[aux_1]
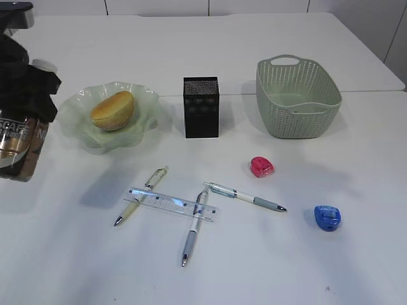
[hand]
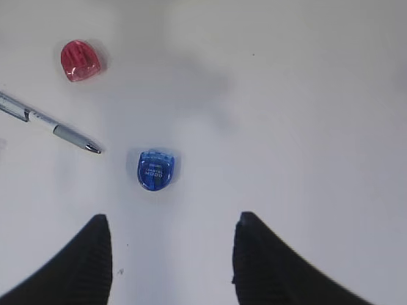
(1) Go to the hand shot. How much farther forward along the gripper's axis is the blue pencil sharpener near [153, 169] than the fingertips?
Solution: 22.9 centimetres
